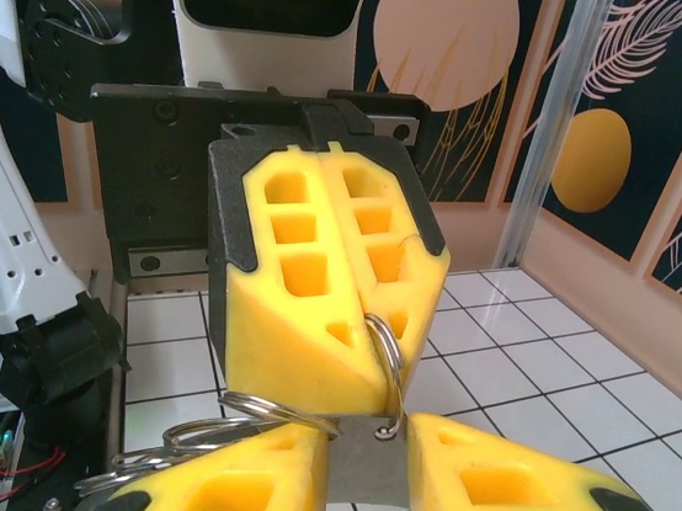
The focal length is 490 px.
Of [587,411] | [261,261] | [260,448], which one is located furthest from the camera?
[587,411]

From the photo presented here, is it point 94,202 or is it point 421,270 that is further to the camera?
point 94,202

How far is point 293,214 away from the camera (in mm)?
106

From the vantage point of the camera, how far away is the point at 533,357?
2.264 feet

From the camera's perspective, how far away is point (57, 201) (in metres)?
0.679

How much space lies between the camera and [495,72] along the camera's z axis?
0.804 m

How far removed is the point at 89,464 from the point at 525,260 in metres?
0.833

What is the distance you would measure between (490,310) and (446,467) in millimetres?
761

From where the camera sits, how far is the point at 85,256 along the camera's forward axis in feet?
2.388

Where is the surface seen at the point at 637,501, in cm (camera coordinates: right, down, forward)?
(3.7, 3.1, 5.9)

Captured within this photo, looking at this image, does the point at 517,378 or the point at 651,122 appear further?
the point at 651,122

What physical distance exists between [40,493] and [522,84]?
2.830ft

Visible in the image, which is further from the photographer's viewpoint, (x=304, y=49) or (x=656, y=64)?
(x=656, y=64)

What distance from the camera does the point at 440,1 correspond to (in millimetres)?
721

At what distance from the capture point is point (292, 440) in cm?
8.0

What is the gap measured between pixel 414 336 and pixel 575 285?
2.863 feet

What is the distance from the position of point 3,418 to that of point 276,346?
532mm

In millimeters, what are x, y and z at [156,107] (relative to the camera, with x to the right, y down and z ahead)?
(-46, -37, 122)

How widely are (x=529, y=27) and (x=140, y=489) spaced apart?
88.9cm

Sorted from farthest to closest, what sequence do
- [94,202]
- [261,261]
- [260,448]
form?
[94,202]
[261,261]
[260,448]

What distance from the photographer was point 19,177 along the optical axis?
0.399 meters

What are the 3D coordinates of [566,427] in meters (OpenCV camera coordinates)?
(0.275, 0.210, 0.577)

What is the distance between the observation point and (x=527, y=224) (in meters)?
0.959
